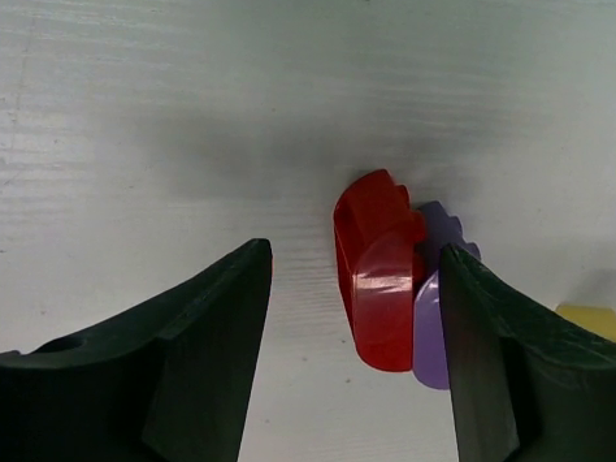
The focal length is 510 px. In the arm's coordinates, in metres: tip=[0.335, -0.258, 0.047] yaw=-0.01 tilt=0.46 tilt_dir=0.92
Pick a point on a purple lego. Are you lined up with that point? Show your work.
Purple lego: at (443, 228)
Where the gripper would land: (351, 251)
Offset right in the picture: about 0.033 m
Offset up in the picture: about -0.003 m
Picture right, in the arm's axes = (cos(yaw), sin(yaw)) = (cos(-0.01), sin(-0.01)) = (1.000, -0.010)
Picture up, in the arm's axes = (-sin(yaw), cos(yaw)) = (0.010, 1.000)
Move = offset right * picture right + offset up * picture up = 0.033 * (1.000, -0.010) + (-0.003) * (0.010, 1.000) = (0.033, -0.003) m
New position = tip + move = (0.335, -0.258) + (0.033, -0.003) = (0.368, -0.261) m
Length of the move = sqrt(0.033^2 + (-0.003)^2) = 0.033 m
Lined up (within 0.02 m)? 0.033 >= 0.02, so no
